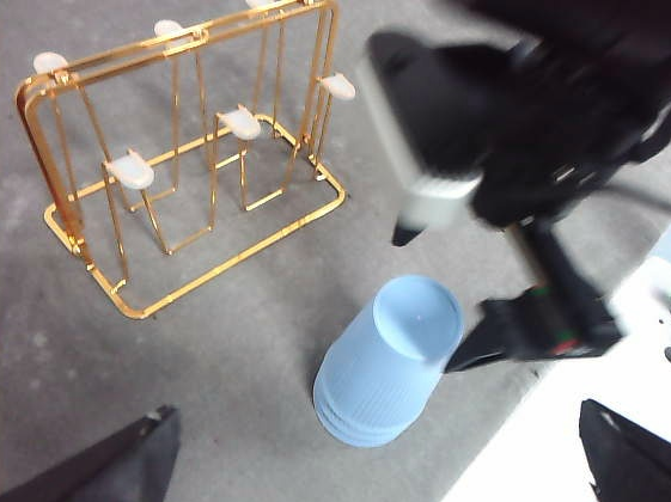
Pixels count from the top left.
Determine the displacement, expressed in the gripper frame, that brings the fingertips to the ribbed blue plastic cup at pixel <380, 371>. 0.1 centimeters left, 9.2 centimeters down and 18.5 centimeters forward
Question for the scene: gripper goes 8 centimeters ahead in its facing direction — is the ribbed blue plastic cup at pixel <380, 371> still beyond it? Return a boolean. true
